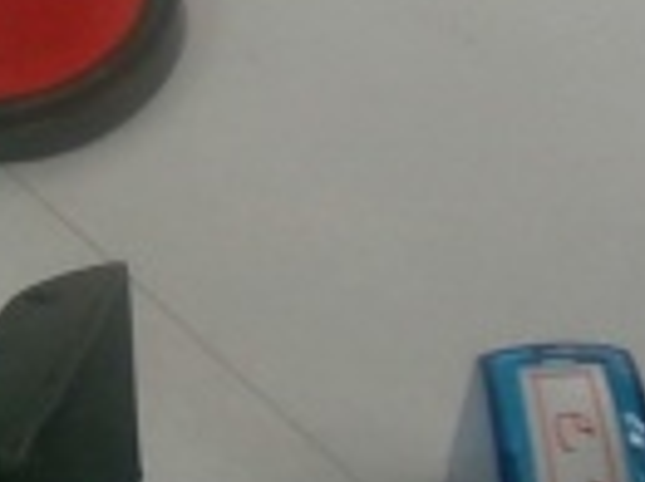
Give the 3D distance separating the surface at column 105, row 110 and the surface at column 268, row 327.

Roughly 56 mm

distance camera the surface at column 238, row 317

Roughly 194 mm

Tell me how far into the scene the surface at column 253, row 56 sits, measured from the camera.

Roughly 227 mm

